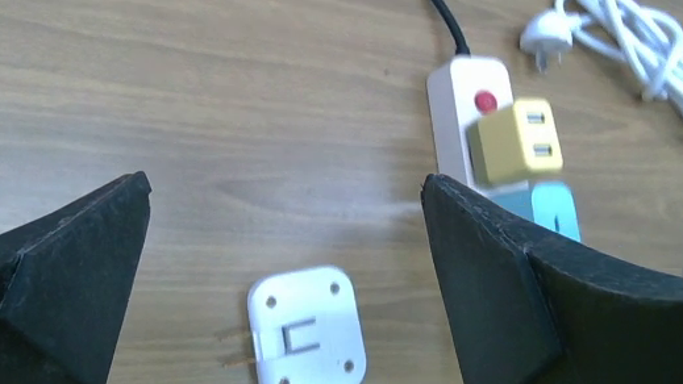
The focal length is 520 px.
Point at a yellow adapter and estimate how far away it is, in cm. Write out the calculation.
Location: (515, 144)
Opposite edges: (470, 151), (555, 131)
Size in the image = √((555 - 470)² + (151 - 131)²) = 87 px
True size ≈ 4.8 cm
Depth = focal length × true size / size in the image = 520 × 4.8 / 87 = 28.7 cm
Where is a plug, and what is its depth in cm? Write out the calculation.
Location: (546, 36)
Opposite edges: (532, 54), (569, 17)
Size in the image = √((569 - 532)² + (54 - 17)²) = 52 px
True size ≈ 3.8 cm
Depth = focal length × true size / size in the image = 520 × 3.8 / 52 = 38.0 cm
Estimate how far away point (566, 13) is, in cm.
40.9
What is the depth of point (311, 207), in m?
0.301
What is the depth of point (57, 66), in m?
0.276
